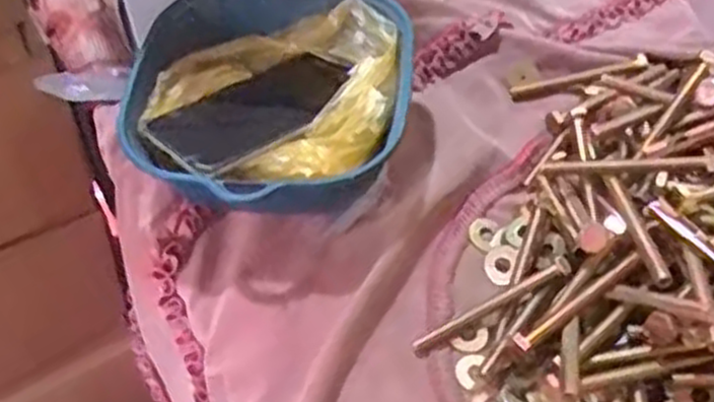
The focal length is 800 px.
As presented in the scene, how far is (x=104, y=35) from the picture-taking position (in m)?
0.638

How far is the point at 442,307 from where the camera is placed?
0.506m

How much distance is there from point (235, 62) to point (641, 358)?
0.328 metres

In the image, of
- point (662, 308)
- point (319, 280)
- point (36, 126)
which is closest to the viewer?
point (662, 308)

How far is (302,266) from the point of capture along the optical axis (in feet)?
1.683

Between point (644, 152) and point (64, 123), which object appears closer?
point (644, 152)

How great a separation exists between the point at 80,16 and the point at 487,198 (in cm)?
35.2

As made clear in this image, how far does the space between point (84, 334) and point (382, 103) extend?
15.79 inches

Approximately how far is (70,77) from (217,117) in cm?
13.7

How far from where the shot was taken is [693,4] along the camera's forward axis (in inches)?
27.14

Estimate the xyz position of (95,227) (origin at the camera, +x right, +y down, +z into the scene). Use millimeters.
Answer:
(-228, 23, 684)

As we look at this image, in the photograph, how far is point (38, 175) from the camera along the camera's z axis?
23.34 inches

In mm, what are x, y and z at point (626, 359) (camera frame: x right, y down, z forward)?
(151, 89, 464)

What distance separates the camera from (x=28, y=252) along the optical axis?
2.106 ft

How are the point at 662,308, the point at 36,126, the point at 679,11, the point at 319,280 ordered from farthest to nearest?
the point at 679,11 → the point at 36,126 → the point at 319,280 → the point at 662,308

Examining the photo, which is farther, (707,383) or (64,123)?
(64,123)

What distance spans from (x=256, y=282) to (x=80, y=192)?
0.217 meters

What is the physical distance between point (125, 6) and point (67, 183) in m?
0.152

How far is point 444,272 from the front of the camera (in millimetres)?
522

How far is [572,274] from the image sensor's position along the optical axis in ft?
1.602

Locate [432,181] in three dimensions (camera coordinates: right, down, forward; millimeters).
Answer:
(50, -13, 535)

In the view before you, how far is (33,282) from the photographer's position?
669mm

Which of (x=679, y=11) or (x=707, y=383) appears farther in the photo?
(x=679, y=11)
